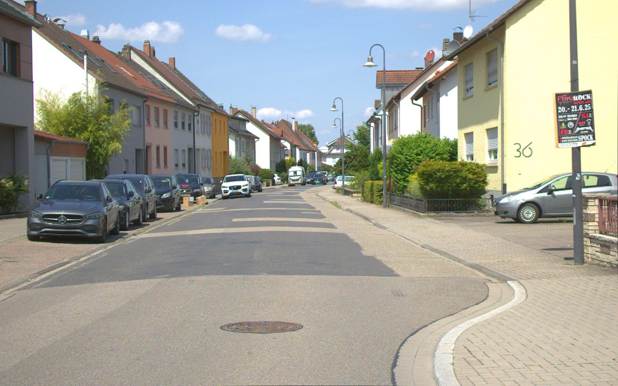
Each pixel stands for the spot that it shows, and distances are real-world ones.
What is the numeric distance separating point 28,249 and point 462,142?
92.2 feet

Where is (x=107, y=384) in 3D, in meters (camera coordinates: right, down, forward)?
(-1.50, 1.46, 8.27)

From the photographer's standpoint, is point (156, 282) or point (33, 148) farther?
point (33, 148)

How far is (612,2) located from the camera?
37.6 metres

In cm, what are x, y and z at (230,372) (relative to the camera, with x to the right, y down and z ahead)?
(-60, 142, 862)

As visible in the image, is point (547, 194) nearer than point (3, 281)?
No

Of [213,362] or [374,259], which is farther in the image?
[374,259]

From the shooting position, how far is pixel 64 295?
1492 cm

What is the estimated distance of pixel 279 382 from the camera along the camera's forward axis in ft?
26.9

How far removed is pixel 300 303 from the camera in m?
13.2

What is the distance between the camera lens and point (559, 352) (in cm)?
934

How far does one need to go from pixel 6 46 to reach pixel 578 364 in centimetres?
3685

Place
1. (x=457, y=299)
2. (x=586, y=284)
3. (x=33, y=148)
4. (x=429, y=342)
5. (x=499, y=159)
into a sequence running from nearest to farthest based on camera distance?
(x=429, y=342) → (x=457, y=299) → (x=586, y=284) → (x=499, y=159) → (x=33, y=148)

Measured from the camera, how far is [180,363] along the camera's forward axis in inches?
357

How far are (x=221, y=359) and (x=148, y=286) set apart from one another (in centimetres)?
637

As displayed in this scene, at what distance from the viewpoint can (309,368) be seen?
8739mm

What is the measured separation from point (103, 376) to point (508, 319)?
4926 millimetres

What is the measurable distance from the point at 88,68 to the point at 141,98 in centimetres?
819

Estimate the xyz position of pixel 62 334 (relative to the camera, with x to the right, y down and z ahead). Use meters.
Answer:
(-2.45, 1.45, 11.04)

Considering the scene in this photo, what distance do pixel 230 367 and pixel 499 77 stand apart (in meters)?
33.8

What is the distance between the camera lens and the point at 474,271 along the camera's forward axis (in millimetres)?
17933

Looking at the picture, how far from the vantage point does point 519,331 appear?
10702 millimetres

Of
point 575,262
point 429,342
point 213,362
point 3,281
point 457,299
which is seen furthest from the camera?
point 575,262
